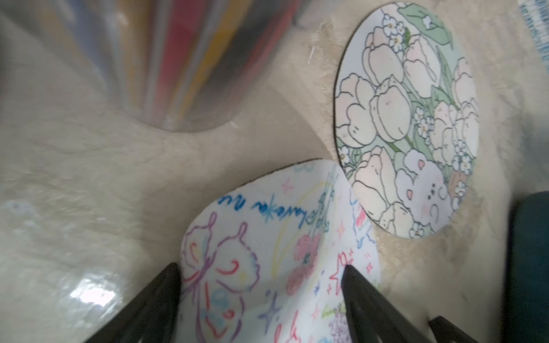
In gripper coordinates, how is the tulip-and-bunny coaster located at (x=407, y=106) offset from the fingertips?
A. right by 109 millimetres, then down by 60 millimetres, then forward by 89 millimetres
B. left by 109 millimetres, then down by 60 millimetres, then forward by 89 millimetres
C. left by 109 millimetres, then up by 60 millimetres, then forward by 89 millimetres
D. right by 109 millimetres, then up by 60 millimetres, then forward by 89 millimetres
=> D
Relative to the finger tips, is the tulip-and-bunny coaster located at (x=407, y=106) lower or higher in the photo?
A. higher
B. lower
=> A
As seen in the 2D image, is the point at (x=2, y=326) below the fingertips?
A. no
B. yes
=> B
